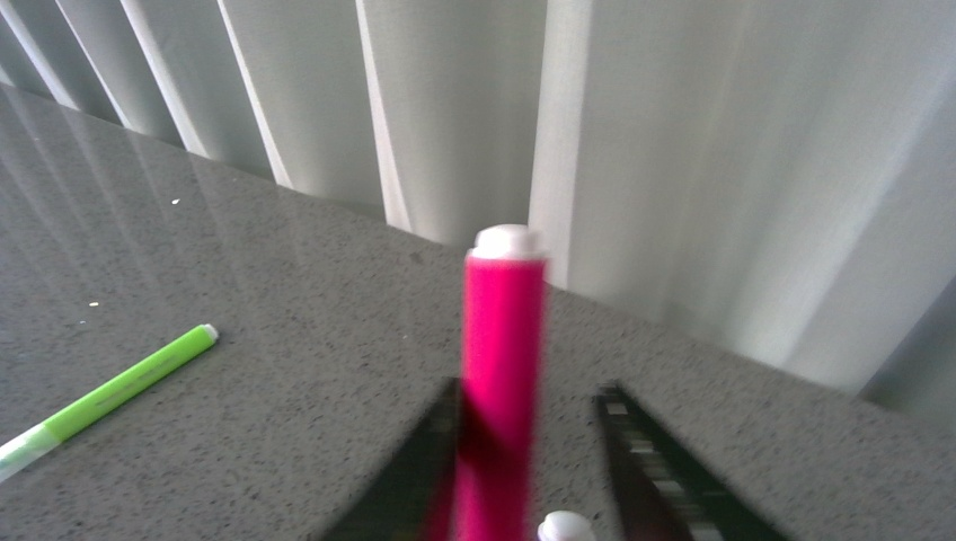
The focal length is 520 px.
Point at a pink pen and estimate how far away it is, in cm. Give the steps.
Pixel: (506, 262)
Endpoints: (463, 381), (537, 384)
Size in the image = √((537 - 463)² + (384 - 381)²) = 74 px
True size ≈ 1.3 cm
Depth = focal length × true size / size in the image = 520 × 1.3 / 74 = 9.1 cm
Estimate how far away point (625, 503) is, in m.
0.08
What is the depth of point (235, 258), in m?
0.44
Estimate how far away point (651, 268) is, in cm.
38.3
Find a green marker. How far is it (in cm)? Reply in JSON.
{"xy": [81, 414], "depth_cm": 29.1}
